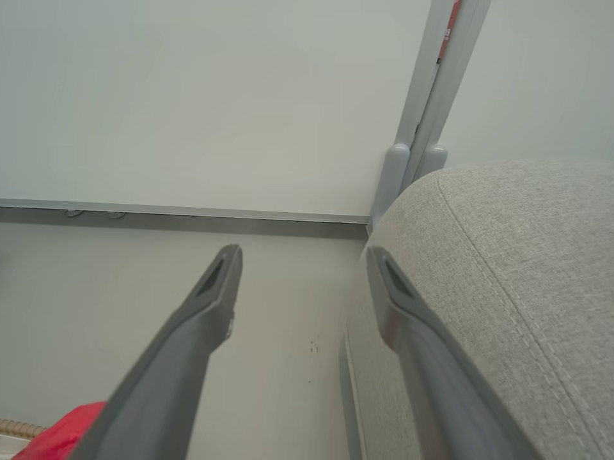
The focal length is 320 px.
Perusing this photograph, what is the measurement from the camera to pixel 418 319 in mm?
79

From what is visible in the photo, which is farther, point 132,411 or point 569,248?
point 569,248

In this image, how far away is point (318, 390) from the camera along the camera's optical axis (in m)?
0.449

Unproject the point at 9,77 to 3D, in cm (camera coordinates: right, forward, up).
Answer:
(-45.4, 43.7, 23.4)

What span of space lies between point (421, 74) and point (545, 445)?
1.584ft

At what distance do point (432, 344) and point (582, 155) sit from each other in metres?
0.711

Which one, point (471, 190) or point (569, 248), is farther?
point (471, 190)

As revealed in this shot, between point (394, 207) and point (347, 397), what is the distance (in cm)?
29.1

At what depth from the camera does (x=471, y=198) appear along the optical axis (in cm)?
24.7

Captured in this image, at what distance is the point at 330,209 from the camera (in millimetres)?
630

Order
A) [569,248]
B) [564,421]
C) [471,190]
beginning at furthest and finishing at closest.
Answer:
[471,190], [569,248], [564,421]

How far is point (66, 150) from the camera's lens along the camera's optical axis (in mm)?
518

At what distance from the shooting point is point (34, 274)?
0.544m

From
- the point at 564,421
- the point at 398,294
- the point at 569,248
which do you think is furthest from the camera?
the point at 569,248

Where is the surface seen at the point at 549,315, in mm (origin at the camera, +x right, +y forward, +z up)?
(125, 164, -44)

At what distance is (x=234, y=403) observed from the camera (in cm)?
42.3

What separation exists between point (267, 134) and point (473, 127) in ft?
1.142

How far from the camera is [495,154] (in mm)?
570

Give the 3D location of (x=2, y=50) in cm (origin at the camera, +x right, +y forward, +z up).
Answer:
(-44.6, 41.3, 26.3)

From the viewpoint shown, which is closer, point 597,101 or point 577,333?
point 577,333

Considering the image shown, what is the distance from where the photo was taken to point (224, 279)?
92 mm

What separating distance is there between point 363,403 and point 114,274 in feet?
1.631

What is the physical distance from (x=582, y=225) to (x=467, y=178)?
9.0 cm
